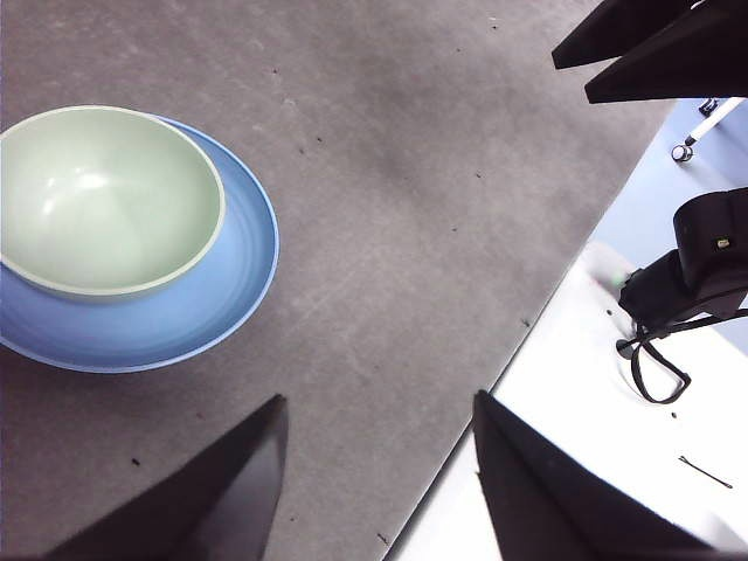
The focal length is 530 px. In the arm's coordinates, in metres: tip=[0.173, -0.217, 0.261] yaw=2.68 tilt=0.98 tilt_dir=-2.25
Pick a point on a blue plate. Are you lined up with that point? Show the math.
Blue plate: at (161, 327)
Going straight down, the gripper lands at: (260, 547)
Error right in the image ≈ -0.076 m
Error up in the image ≈ 0.106 m
Image right, in the arm's axes = (cos(yaw), sin(yaw)) = (cos(2.68), sin(2.68)) = (-0.895, 0.445)
Image up, in the arm's axes = (-sin(yaw), cos(yaw)) = (-0.445, -0.895)
Move = error right × image right + error up × image up = -0.076 × (-0.895, 0.445) + 0.106 × (-0.445, -0.895) = (0.021, -0.129) m
Target = tip + move = (0.173, -0.217) + (0.021, -0.129) = (0.194, -0.346) m
Length of the move = √(0.021² + (-0.129)²) = 0.131 m
Lined up (within 0.02 m)? 0.131 ≥ 0.02, so no
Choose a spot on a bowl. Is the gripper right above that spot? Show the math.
Bowl: at (112, 199)
Going straight down, the gripper lands at: (260, 547)
Error right in the image ≈ -0.122 m
Error up in the image ≈ 0.185 m
Image right, in the arm's axes = (cos(yaw), sin(yaw)) = (cos(2.68), sin(2.68)) = (-0.895, 0.445)
Image up, in the arm's axes = (-sin(yaw), cos(yaw)) = (-0.445, -0.895)
Move = error right × image right + error up × image up = -0.122 × (-0.895, 0.445) + 0.185 × (-0.445, -0.895) = (0.027, -0.220) m
Target = tip + move = (0.173, -0.217) + (0.027, -0.220) = (0.200, -0.437) m
Length of the move = √(0.027² + (-0.220)²) = 0.222 m
Lined up (within 0.02 m)? 0.222 ≥ 0.02, so no
